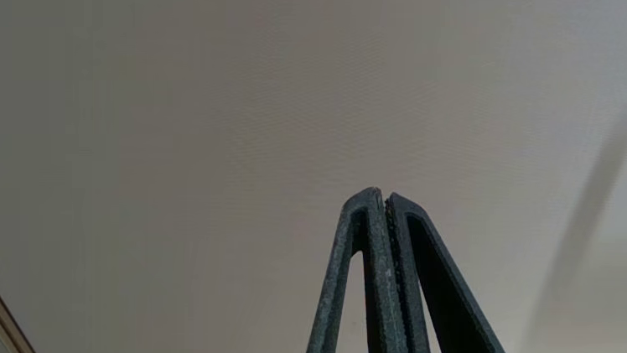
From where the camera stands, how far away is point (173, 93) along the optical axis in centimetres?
52.9

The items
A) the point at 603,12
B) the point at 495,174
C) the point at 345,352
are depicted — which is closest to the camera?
the point at 603,12

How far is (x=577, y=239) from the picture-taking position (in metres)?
0.606

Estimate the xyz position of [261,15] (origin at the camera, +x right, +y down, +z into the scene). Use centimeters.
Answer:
(-4.4, -13.5, 48.2)

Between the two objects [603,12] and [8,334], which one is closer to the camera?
[603,12]

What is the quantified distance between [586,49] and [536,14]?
5.8cm

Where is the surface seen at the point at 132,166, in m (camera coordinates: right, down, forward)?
(-0.186, -0.009, 0.577)

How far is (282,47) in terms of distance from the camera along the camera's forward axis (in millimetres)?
498

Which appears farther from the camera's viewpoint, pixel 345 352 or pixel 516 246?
pixel 345 352

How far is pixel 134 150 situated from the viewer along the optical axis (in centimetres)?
56.6

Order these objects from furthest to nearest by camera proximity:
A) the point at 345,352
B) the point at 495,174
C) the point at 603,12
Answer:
the point at 345,352, the point at 495,174, the point at 603,12

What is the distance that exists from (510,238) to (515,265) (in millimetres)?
45

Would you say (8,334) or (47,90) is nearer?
(47,90)

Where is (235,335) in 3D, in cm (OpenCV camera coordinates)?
(-10.6, 21.5, 72.5)

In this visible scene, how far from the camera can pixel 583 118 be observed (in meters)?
0.520

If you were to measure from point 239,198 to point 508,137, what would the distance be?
0.931 feet

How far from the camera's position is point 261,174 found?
1.889 ft

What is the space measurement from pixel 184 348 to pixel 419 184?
0.407m

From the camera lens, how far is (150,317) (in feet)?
2.334

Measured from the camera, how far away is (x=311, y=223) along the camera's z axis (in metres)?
0.608

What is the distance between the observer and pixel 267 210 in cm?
60.1

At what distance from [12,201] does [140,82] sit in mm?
222

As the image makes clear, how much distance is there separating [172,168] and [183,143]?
3.3 cm
